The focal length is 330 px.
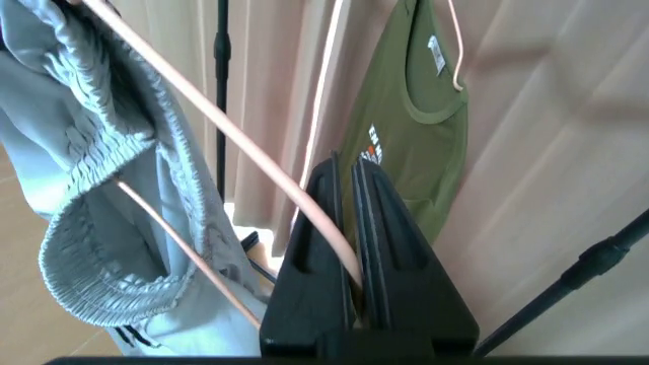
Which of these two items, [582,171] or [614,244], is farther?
[582,171]

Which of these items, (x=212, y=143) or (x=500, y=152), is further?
(x=212, y=143)

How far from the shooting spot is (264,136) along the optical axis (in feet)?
2.981

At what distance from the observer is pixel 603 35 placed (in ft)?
1.478

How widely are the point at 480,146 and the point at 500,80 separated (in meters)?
0.135

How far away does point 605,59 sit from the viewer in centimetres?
46.5

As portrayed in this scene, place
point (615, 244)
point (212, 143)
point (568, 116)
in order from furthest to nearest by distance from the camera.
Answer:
point (212, 143), point (568, 116), point (615, 244)

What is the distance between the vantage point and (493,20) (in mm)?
499

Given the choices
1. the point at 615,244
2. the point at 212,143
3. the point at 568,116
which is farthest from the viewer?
the point at 212,143

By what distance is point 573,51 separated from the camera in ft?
1.563

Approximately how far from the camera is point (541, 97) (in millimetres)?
535

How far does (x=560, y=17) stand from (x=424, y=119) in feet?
0.867

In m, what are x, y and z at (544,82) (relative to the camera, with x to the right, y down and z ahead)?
(0.358, -0.158, 0.519)

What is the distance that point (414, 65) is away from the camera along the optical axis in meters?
0.465

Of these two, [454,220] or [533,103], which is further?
[454,220]

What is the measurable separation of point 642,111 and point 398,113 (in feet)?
1.206

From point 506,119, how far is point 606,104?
0.451 feet

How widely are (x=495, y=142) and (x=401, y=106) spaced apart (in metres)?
0.253

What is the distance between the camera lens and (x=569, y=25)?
461mm

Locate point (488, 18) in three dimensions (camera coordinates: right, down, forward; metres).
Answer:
(0.258, -0.250, 0.500)

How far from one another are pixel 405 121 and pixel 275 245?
83.2 cm

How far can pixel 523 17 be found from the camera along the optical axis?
0.479 meters

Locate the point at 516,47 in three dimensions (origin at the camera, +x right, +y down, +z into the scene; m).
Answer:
(0.306, -0.209, 0.506)
